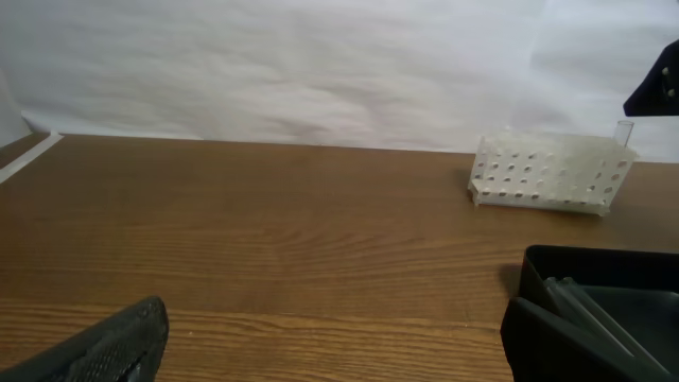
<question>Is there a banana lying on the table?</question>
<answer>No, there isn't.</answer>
<question>What's the distance from my viewpoint to the creased white backdrop @ 265,64?</question>
<answer>56.4 centimeters</answer>
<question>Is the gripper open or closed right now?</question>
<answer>The gripper is open.</answer>
<question>Depth estimate for the tray @ 552,264, please.</question>
<answer>33.4 centimeters</answer>
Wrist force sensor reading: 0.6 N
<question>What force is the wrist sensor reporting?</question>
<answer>The wrist sensor is reporting 0.6 N.</answer>
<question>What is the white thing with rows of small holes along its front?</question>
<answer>It looks like a rack for holding test tubes.</answer>
